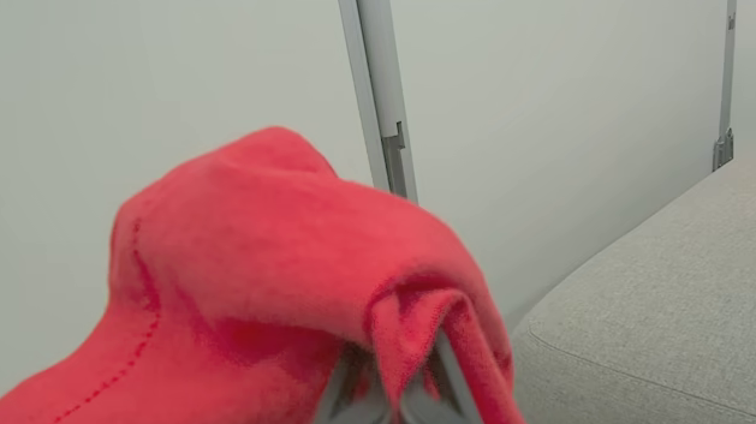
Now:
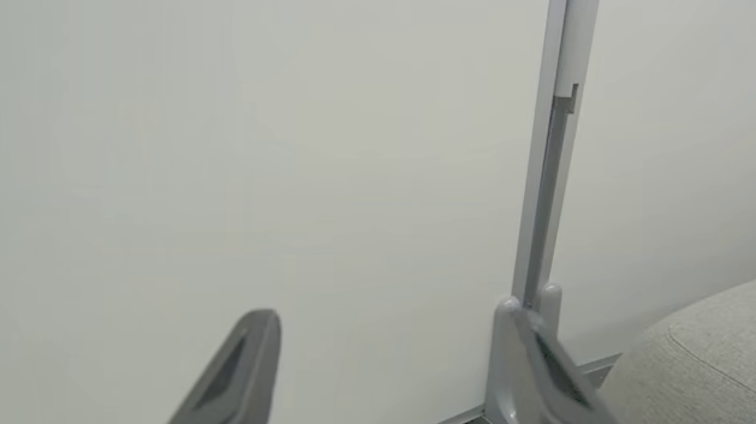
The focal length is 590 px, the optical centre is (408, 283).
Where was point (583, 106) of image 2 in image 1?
[411, 139]
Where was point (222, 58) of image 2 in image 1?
[42, 200]
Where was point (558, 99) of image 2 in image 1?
[386, 138]
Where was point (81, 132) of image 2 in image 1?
out of view
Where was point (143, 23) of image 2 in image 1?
out of view
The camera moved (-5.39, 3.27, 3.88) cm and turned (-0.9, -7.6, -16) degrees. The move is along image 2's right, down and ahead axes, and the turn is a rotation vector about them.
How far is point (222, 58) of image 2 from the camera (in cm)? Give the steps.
In image 1: (42, 200)
Lens distortion: small
With the camera's turn undone = (42, 200) rotated by (0.9, 7.6, 16) degrees = (176, 115)
Disparity in y = 115 − 58 = 57 px
Pixels from centre = 115 − 283 = -168 px
Depth = (focal length × move down − pixels from centre × move ahead) ÷ disparity = (590 × 3.27 − (-168) × 3.88) ÷ 57 = (1929.3 − (-651.84)) ÷ 57 = 2581.14 ÷ 57 = 45.3 cm
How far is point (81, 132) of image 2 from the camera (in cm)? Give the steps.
In image 1: out of view, so can't triangulate
Depth ≈ 42.1 cm
